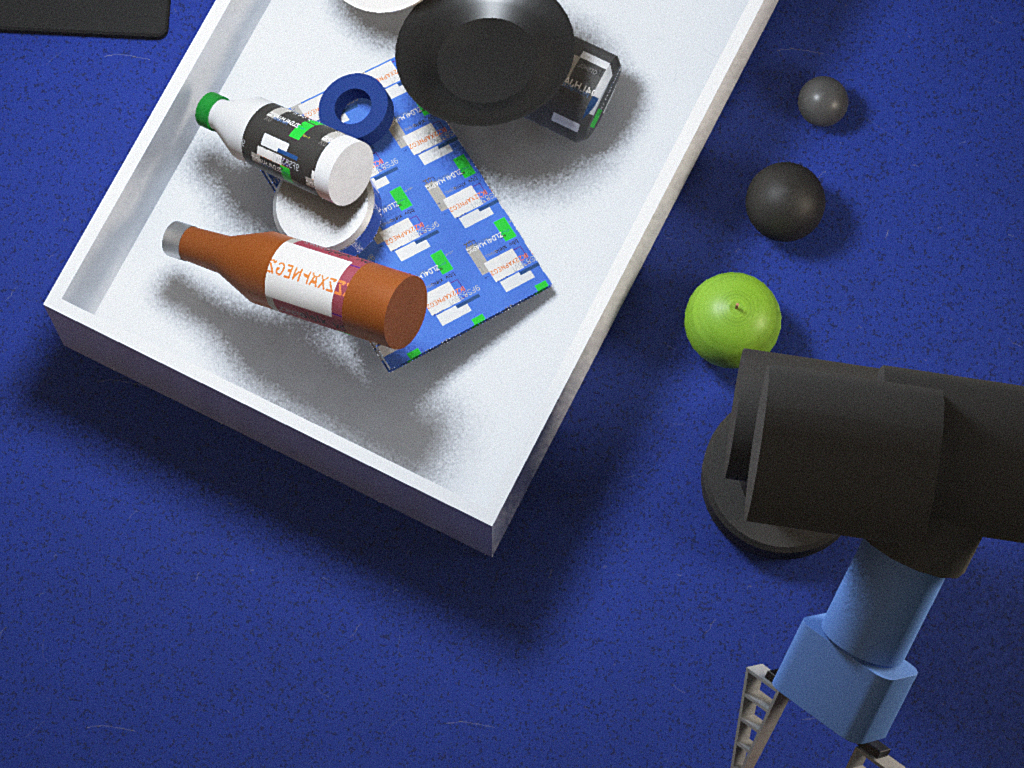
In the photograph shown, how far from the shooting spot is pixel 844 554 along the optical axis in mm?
2434

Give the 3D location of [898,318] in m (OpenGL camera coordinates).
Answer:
(0.324, 0.055, -2.486)

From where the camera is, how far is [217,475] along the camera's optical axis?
244.7 cm

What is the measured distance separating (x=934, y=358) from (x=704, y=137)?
267 mm

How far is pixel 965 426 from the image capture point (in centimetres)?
187.1

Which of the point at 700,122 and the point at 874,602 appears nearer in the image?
the point at 874,602

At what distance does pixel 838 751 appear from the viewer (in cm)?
239.2

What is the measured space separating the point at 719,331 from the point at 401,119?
1.072ft

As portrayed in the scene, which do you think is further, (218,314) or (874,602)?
(218,314)

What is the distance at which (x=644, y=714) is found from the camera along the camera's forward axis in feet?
7.868

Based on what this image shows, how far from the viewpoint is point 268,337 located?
2.475 metres

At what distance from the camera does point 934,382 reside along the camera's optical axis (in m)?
1.893

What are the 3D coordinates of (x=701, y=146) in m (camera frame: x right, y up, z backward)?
(0.160, 0.201, -2.508)

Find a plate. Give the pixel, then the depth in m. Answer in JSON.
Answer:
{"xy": [484, 58], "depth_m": 2.442}

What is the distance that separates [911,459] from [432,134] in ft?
2.561

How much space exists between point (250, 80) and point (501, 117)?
0.257 m

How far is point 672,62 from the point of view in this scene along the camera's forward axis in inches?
100.03
